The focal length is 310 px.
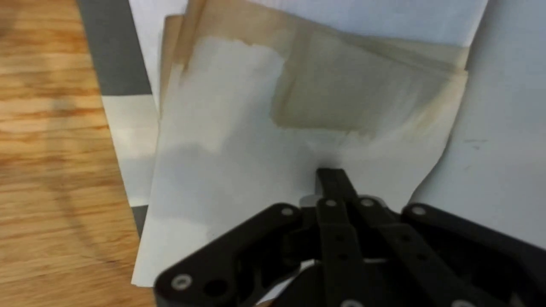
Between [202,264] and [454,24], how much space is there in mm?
153

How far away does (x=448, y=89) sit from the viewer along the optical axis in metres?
0.164

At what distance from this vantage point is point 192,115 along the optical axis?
0.137m

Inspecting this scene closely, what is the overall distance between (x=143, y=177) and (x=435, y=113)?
0.154m

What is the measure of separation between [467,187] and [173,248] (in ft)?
0.565

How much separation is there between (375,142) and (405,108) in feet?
0.075

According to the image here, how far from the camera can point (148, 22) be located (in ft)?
0.365

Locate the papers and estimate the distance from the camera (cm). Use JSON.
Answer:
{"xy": [221, 157], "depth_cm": 15.2}

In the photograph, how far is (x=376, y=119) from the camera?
16.1 centimetres

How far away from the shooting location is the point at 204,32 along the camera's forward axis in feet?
0.396

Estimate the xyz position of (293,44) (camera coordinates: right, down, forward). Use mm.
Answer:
(8, -46, 131)

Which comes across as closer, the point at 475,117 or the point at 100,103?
the point at 100,103

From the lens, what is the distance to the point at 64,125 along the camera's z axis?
12.2 centimetres

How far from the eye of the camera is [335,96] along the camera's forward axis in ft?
0.488

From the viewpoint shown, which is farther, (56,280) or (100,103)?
(56,280)

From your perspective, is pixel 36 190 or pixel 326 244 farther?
pixel 36 190

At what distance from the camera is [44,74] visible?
0.110 meters

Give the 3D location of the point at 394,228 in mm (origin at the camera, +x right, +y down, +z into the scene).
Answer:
(39, 24, 101)
